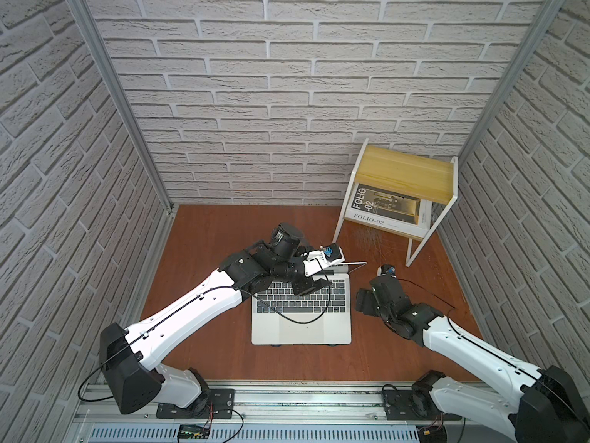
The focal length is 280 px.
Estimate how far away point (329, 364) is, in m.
0.828
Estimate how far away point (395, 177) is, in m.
0.856
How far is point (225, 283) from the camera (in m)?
0.482
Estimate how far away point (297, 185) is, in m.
1.184
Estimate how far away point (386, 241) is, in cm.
111.6
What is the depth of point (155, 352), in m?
0.410
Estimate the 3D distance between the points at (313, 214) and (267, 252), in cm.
69.1
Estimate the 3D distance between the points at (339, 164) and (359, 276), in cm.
46.4
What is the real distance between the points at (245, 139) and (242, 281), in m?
0.682
